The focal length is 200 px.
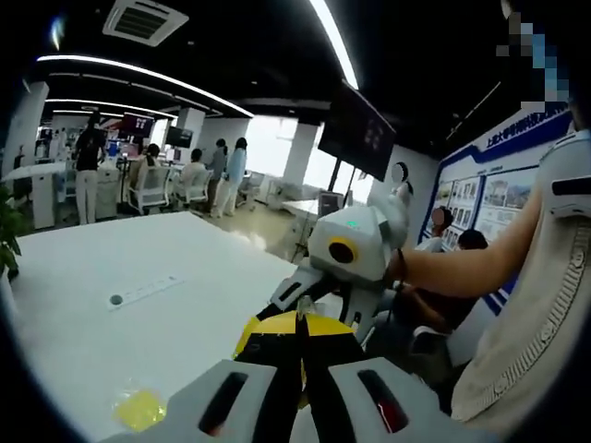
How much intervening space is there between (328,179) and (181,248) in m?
4.564

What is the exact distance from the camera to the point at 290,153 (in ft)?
16.990

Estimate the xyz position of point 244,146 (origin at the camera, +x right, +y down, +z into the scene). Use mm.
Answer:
(-1042, -1423, 3414)

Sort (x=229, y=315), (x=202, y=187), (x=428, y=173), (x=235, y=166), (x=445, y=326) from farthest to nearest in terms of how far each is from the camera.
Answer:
(x=428, y=173)
(x=235, y=166)
(x=202, y=187)
(x=445, y=326)
(x=229, y=315)

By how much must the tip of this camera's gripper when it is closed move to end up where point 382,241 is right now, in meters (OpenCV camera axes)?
(0.073, -0.034, 0.029)

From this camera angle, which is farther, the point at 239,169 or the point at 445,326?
the point at 239,169

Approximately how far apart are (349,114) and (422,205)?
4176mm

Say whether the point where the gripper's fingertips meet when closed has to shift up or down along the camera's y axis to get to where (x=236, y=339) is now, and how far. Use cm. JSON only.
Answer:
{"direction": "down", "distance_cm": 23.4}

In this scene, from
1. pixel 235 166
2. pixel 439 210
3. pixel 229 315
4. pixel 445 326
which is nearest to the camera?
pixel 229 315

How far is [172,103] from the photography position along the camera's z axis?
4.682 m

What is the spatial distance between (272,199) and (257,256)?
4.437m

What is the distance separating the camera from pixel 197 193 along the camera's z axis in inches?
110.85

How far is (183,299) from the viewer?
1.482 ft

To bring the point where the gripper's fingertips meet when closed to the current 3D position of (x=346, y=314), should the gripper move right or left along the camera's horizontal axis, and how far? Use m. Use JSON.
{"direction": "right", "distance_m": 0.048}

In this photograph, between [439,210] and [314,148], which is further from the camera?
[314,148]

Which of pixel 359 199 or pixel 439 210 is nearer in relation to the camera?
pixel 439 210

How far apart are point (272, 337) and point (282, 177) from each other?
540.3 cm

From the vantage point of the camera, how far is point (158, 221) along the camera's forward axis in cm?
85.8

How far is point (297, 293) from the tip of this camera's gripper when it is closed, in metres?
0.060

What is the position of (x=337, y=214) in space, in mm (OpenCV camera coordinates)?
(32, -6, 162)

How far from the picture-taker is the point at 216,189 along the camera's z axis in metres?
3.500

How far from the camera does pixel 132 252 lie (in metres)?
0.531

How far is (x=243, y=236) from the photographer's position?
3047 mm

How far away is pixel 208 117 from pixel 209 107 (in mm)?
956

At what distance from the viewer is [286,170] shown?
5.248 metres

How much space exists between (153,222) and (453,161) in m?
4.303

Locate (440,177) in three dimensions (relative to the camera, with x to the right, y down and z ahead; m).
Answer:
(3.143, -0.979, 3.469)
